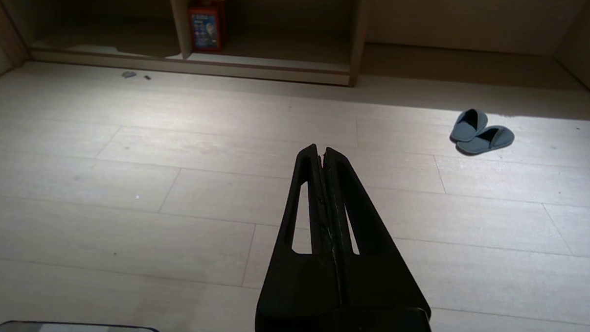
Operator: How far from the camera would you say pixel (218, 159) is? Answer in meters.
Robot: 1.13 m
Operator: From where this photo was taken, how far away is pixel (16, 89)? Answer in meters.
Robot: 1.40 m
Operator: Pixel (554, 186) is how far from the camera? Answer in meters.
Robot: 1.08 m
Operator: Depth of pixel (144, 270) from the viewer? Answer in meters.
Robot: 0.82 m
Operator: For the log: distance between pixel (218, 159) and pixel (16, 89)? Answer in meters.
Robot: 1.05 m
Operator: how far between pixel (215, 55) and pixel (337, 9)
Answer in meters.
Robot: 0.72 m
